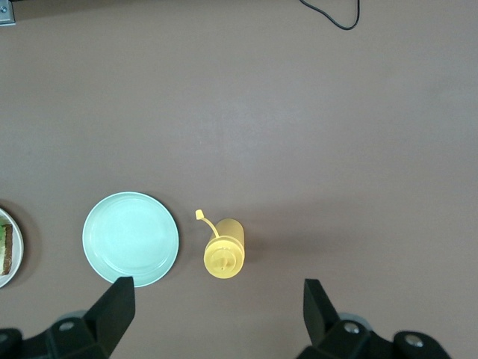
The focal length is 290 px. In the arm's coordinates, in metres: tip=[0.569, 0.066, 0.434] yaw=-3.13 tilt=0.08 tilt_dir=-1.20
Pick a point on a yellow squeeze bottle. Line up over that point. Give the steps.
Yellow squeeze bottle: at (225, 253)
Going straight down, the gripper lands at: (240, 201)
Gap right in the picture ≈ -0.020 m
Gap up in the picture ≈ -0.060 m
Picture right, in the arm's axes = (cos(yaw), sin(yaw)) = (cos(-3.13), sin(-3.13)) = (-1.000, -0.012)
Picture up, in the arm's axes = (-sin(yaw), cos(yaw)) = (0.012, -1.000)
Move = gap right × picture right + gap up × picture up = -0.020 × (-1.000, -0.012) + (-0.060) × (0.012, -1.000) = (0.019, 0.060) m
New position = tip + move = (0.569, 0.066) + (0.019, 0.060) = (0.588, 0.126) m
Distance to move = √(0.019² + 0.060²) = 0.063 m
Lined up to begin with (within 0.02 m)? 0.063 ≥ 0.02, so no
